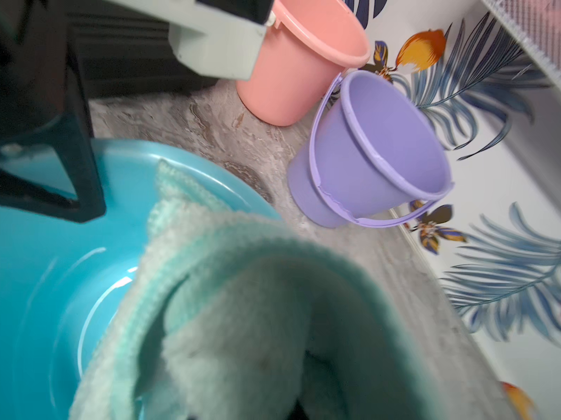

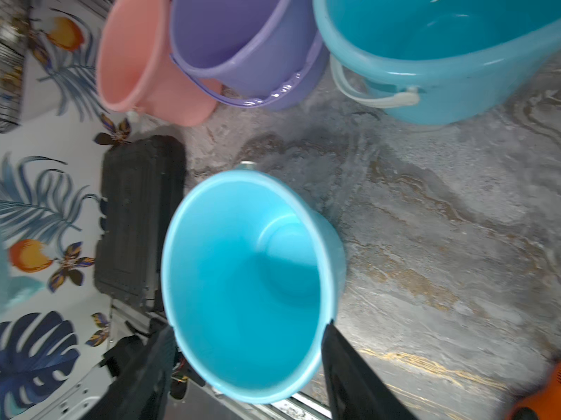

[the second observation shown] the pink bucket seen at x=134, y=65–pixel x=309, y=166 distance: 433 mm
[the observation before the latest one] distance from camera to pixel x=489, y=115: 487 mm
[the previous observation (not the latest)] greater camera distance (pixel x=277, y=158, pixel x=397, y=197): pixel x=277, y=158
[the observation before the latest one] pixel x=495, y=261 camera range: 538 mm
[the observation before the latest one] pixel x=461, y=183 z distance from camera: 544 mm
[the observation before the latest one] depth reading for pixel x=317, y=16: 484 mm
